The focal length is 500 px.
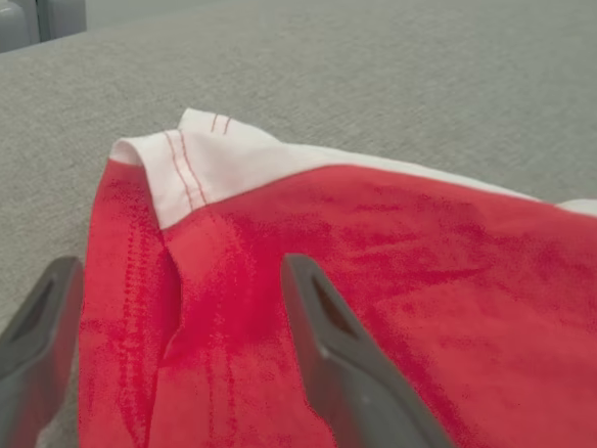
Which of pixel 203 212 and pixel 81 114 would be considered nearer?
pixel 203 212

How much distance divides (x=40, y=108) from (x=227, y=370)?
0.146 m

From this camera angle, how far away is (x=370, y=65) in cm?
29.0

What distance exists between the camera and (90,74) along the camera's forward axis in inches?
8.88

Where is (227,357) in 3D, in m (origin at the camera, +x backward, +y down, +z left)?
(-0.128, 0.035, 0.018)

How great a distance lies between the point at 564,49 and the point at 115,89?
0.299 meters

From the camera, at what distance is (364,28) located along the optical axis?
1.060 feet

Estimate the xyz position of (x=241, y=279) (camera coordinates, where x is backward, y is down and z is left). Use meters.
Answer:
(-0.140, 0.016, 0.016)

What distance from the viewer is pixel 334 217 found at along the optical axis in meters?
0.145

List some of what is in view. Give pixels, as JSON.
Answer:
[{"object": "garment", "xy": [459, 334]}]

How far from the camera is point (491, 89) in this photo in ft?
1.001

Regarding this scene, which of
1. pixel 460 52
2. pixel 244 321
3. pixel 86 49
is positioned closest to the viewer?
pixel 244 321

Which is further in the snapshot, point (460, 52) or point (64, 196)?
point (460, 52)

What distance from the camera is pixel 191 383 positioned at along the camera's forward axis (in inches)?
4.77

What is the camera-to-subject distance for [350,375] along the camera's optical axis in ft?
0.256

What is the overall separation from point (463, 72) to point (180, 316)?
243mm

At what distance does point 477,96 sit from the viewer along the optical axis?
296 mm

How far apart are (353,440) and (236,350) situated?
0.062m
